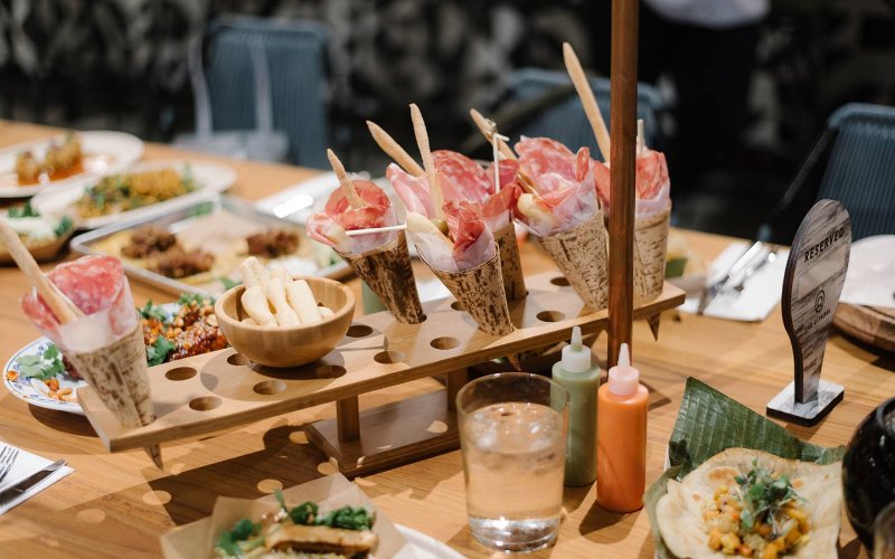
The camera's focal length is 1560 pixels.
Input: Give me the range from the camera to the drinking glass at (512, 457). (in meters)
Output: 1.108
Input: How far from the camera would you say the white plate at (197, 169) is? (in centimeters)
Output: 204.1
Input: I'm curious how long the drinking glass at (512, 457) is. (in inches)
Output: 5.1
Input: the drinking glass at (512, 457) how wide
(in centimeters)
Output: 7.4
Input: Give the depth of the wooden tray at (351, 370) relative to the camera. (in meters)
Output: 1.224
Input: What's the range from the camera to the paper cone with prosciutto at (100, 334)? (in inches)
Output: 43.7
